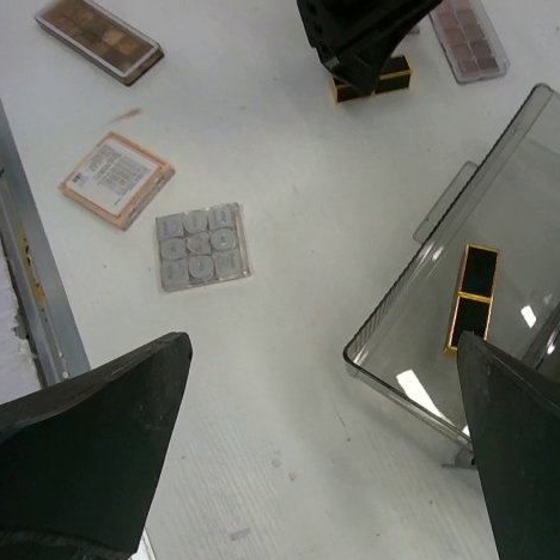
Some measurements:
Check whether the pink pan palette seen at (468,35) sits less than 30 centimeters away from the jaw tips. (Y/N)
N
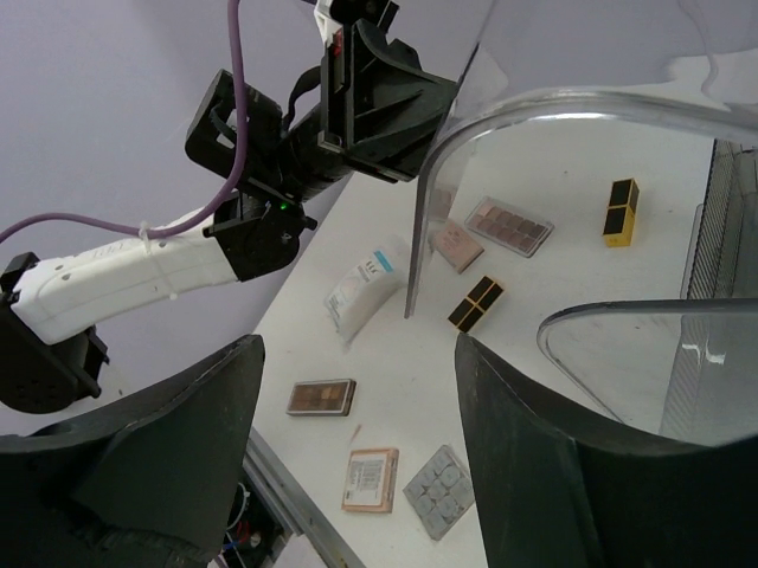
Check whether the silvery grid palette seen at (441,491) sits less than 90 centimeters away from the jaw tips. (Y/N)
Y
